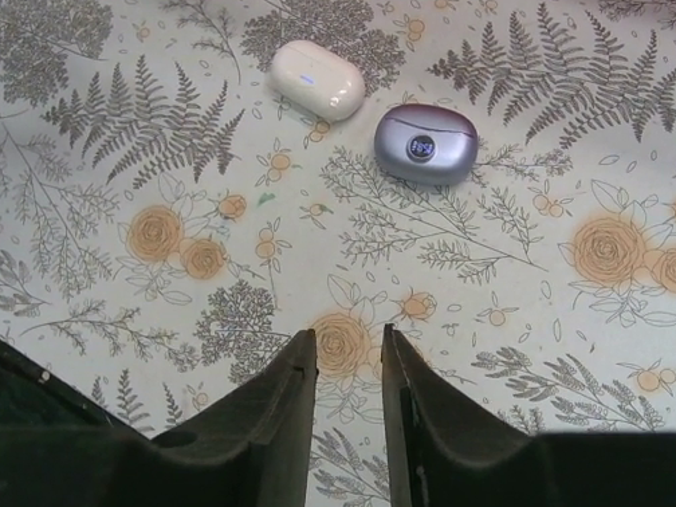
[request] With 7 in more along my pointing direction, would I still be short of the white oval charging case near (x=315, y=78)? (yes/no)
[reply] yes
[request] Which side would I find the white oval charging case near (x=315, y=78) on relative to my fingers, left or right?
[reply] left
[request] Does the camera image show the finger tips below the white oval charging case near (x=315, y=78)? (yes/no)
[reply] yes
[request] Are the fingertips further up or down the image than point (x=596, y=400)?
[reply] up
